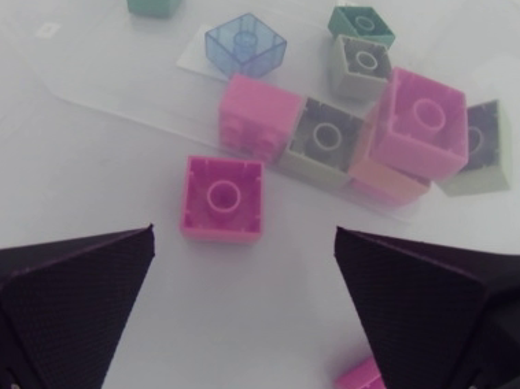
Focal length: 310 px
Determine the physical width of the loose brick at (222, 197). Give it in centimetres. 3.1
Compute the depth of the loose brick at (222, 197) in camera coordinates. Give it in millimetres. 128
